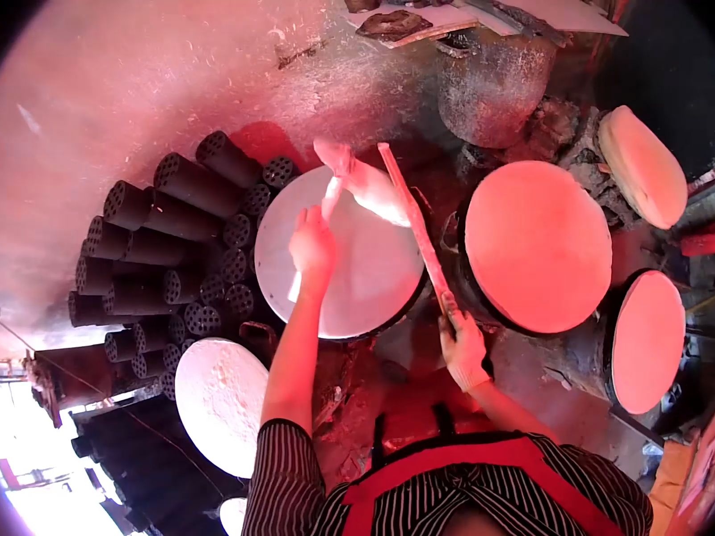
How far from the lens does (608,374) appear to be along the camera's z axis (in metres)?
0.420

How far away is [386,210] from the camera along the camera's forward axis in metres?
0.528

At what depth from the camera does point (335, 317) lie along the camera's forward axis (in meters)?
0.546

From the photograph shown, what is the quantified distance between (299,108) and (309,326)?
2.510 ft

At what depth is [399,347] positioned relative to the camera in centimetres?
136.3

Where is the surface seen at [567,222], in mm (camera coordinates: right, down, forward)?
(467, -107, 478)

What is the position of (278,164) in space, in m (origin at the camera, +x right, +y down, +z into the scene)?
(-0.235, -0.306, 0.752)

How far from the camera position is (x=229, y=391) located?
552 mm

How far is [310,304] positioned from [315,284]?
0.110 feet

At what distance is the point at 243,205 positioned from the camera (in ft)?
2.520

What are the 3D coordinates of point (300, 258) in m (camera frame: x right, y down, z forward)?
(-0.096, -0.016, 0.458)

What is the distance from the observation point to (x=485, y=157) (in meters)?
0.920

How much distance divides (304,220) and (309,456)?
1.200 feet

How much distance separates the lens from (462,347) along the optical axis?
0.429 metres

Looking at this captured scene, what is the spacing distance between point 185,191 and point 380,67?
2.420ft

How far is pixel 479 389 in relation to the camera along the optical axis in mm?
401

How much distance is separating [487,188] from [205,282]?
79.7 centimetres

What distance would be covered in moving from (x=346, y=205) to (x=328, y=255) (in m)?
0.165
